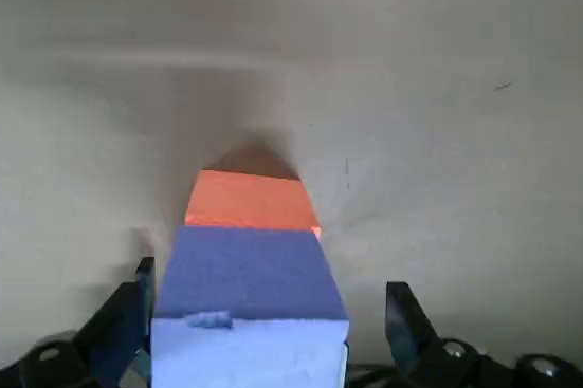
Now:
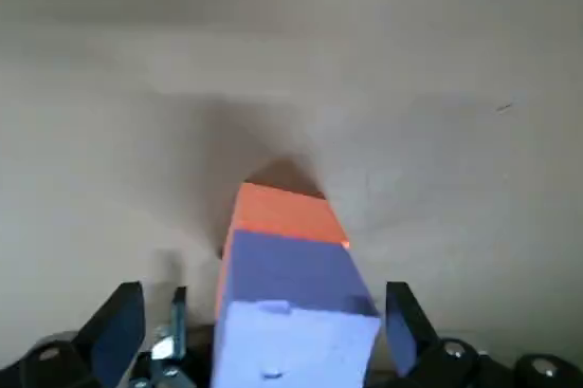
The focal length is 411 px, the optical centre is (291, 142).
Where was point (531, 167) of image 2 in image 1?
[529, 154]
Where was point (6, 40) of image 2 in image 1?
out of view
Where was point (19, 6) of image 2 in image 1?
out of view
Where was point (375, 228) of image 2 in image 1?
[355, 217]
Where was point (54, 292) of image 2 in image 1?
[1, 279]
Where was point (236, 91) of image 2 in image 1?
[201, 61]
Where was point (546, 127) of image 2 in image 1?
[547, 110]
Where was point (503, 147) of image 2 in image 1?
[499, 131]
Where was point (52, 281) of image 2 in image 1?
out of view
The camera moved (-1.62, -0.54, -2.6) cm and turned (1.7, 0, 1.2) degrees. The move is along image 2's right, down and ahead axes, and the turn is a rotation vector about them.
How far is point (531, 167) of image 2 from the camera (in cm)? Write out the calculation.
Match in image 1: (529, 154)
Lens distortion: small
Corrected for the turn = (529, 154) rotated by (-1.7, 0, -1.2) degrees = (530, 161)
Shift in y = 161 - 167 = -6 px, too small to triangulate
Depth ≈ 28.7 cm
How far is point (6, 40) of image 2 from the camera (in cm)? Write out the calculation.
Match in image 1: out of view, so can't triangulate
Depth ≈ 22.9 cm
